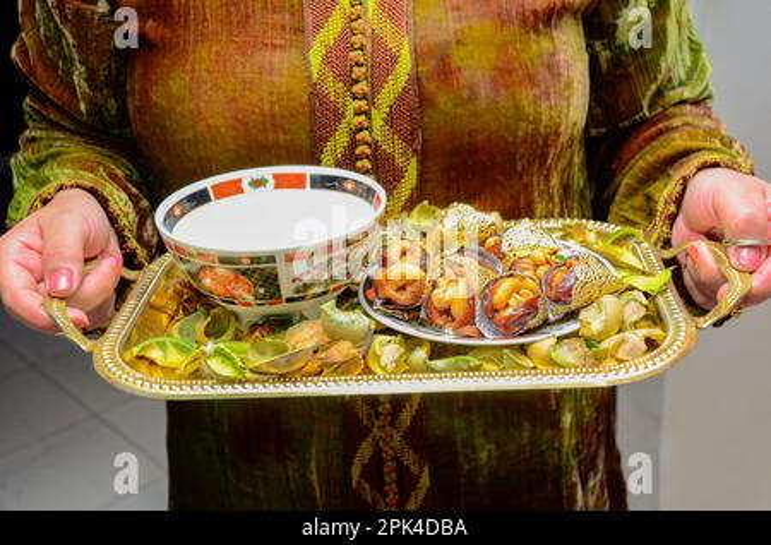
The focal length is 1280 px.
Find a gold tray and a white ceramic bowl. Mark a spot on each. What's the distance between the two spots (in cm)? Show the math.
Gold tray: at (396, 384), depth ≈ 80.0 cm
White ceramic bowl: at (273, 235), depth ≈ 91.7 cm
Gap in the image plane ≈ 13.0 cm
Depth gap = 91.7 − 80.0 = 11.7 cm
Distance = √(gap in the image plane² + depth gap²) = √(13.0² + 11.7²) = 17.5 cm
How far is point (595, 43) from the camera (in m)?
1.049
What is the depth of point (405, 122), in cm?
96.4
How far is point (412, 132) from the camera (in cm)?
97.0
